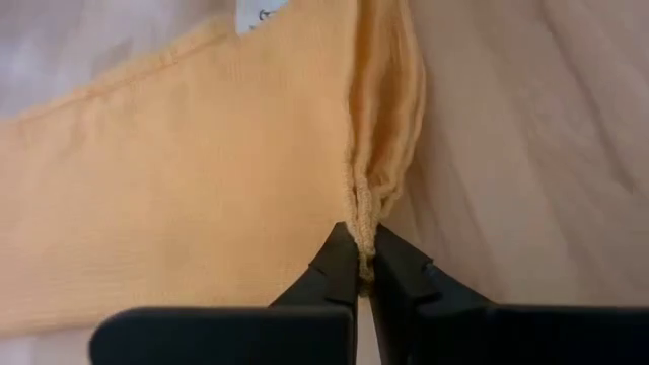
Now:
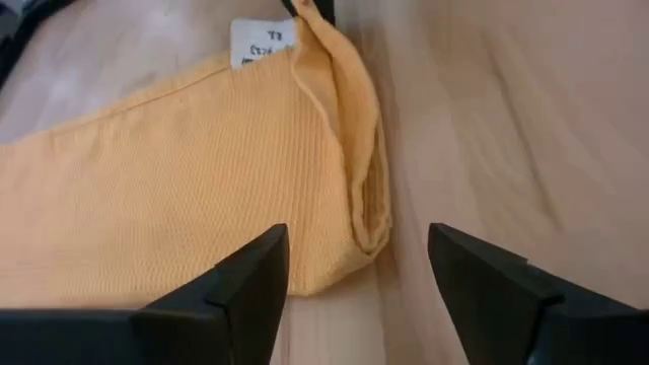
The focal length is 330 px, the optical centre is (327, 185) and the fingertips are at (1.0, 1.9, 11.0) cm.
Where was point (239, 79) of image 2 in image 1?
[245, 48]
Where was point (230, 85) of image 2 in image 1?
[234, 57]
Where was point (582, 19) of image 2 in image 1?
out of view
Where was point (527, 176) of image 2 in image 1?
[597, 140]
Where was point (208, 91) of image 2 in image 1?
[207, 65]
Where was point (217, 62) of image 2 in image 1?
[211, 28]
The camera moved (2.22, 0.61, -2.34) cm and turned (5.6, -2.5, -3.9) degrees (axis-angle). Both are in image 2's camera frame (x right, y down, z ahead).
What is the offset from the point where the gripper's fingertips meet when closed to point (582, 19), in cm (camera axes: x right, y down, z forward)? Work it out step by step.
In image 1: out of view, so can't triangulate
Estimated depth ≈ 17.5 cm
Right of the camera ≈ 13.8 cm
Down from the camera ≈ -8.9 cm
From the fingertips = (right, down, depth) − fingertips = (13.8, -8.9, 17.5) − (1.0, 1.9, 11.0) = (12.8, -10.8, 6.5) cm
Between the fingers? no
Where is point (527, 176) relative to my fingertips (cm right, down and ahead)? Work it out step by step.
In image 1: (597, 140)
Lens distortion: small
Without the rotation = (597, 140) rotated by (-5.6, 2.5, 3.9) degrees = (622, 191)
Disparity in x = 622 − 527 = 95 px
Pixels from centre = 622 − 327 = 295 px
Depth = (focal length × move right − pixels from centre × move ahead) ÷ disparity = (330 × 2.22 − 295 × (-2.34)) ÷ 95 = (732.6 − (-690.3)) ÷ 95 = 1422.9 ÷ 95 = 15.0 cm
Right of the camera ≈ 9.3 cm
Down from the camera ≈ -0.4 cm
From the fingertips = (right, down, depth) − fingertips = (9.3, -0.4, 15.0) − (1.0, 1.9, 11.0) = (8.3, -2.3, 4.0) cm
Between the fingers? no
